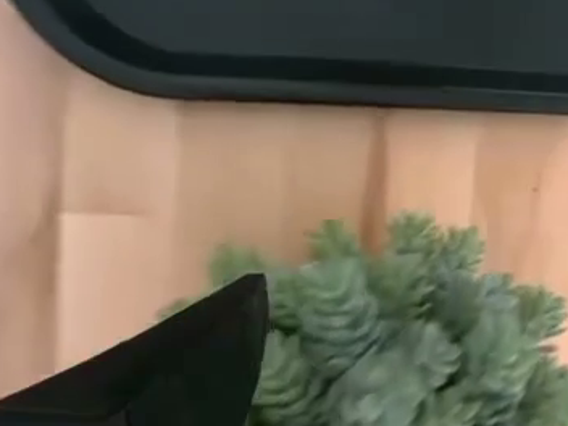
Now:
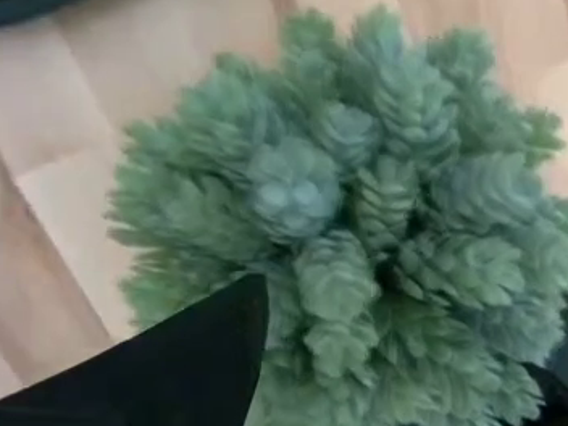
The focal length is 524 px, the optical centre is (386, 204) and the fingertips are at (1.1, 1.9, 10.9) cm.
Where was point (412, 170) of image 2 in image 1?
[475, 412]
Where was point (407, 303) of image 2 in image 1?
out of view
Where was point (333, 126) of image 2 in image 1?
[426, 350]
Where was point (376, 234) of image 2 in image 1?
out of view
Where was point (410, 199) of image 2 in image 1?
out of view
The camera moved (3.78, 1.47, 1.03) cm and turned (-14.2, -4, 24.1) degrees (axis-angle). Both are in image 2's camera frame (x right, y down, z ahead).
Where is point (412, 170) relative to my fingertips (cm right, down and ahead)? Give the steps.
In image 1: (475, 412)
Lens distortion: small
Without the rotation = (475, 412) rotated by (14.2, 4, -24.1) degrees = (555, 220)
Disparity in x = 555 - 412 = 143 px
Pixels from centre = 555 - 386 = 169 px
Depth = (focal length · move right - pixels from centre · move ahead) / disparity = (524 · 3.78 - 169 · 1.03) / 143 = (1980.72 - 174.07) / 143 = 1806.65 / 143 = 12.6 cm
Right of the camera = (x - centre x) · depth / focal length = (412 - 386) · 12.6 / 524 = 0.6 cm
Down from the camera = (y - centre y) · depth / focal length = (170 - 204) · 12.6 / 524 = -0.8 cm
Offset = (right, down, depth) - fingertips = (0.6, -0.8, 12.6) - (1.1, 1.9, 10.9) = (-0.5, -2.7, 1.7) cm
Between the fingers? no
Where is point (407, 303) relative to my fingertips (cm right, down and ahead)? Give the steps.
In image 1: out of view, so can't triangulate
Depth by eye ≈ 13.1 cm
Right of the camera = (x - centre x) · depth / focal length = (407 - 386) · 13.1 / 524 = 0.5 cm
Down from the camera = (y - centre y) · depth / focal length = (303 - 204) · 13.1 / 524 = 2.5 cm
Offset = (right, down, depth) - fingertips = (0.5, 2.5, 13.1) - (1.1, 1.9, 10.9) = (-0.6, 0.6, 2.2) cm
Between the fingers? no
